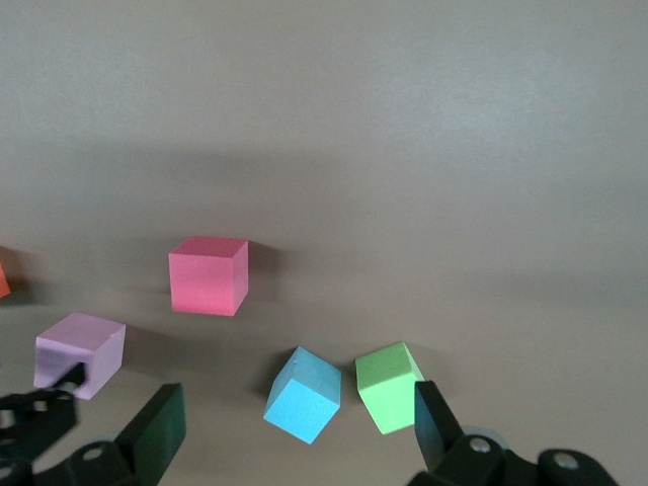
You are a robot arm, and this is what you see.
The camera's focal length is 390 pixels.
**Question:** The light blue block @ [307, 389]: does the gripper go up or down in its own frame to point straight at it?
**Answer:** Go down.

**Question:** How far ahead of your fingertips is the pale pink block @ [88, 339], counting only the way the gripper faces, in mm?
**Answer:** Approximately 235 millimeters.

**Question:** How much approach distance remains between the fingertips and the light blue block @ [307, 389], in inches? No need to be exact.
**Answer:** About 8 inches.

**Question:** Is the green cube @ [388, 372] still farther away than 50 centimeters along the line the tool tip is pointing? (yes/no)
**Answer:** no

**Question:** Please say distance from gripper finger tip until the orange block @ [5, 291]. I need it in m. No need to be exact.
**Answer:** About 0.44 meters straight-line.

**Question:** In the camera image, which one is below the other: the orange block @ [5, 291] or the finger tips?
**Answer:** In the camera image, the finger tips are below the orange block @ [5, 291].

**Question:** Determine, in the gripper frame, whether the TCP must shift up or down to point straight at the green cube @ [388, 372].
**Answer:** For pointing at the green cube @ [388, 372], the required vertical shift in the end effector's frame is down.

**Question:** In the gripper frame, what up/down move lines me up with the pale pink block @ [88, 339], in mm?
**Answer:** Go 66 millimeters down.

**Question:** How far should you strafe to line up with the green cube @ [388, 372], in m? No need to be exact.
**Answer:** Should be 0.08 meters to the right.

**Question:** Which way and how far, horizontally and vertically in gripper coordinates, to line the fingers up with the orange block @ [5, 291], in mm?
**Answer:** You'd move 347 millimeters to the left and 24 millimeters down.

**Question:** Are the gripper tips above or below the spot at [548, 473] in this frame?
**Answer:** The gripper tips appear above the spot at [548, 473] in the frame.

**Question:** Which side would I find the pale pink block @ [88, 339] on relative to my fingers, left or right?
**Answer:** Hmm, left.

